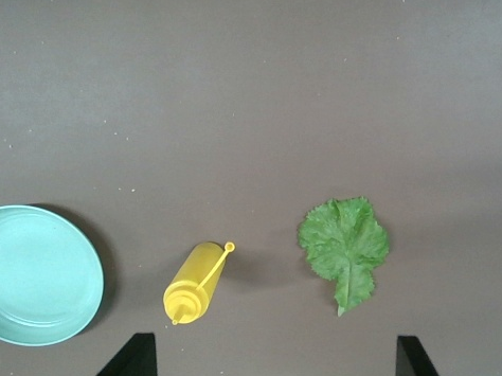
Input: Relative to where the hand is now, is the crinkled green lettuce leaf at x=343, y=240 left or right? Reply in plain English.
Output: To center on the crinkled green lettuce leaf at x=343, y=240, the arm must translate right.
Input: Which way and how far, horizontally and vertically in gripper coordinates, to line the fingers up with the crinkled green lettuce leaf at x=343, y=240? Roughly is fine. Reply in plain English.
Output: In the gripper's frame, pointing the fingers straight at the crinkled green lettuce leaf at x=343, y=240 calls for a shift of 6 cm to the right and 5 cm down.
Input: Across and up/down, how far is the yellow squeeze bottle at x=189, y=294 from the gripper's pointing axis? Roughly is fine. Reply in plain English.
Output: To line the gripper up with the yellow squeeze bottle at x=189, y=294 in its own frame, it should move 11 cm to the left and 7 cm down.
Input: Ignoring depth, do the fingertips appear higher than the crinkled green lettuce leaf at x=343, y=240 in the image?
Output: No.
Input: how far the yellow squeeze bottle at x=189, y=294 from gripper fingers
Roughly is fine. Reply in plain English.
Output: Right now, the yellow squeeze bottle at x=189, y=294 is 29 cm from the gripper tips.
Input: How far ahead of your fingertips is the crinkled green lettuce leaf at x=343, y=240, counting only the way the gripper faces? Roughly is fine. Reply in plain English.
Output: The fingertips would draw level with the crinkled green lettuce leaf at x=343, y=240 after a forward move of 40 cm.
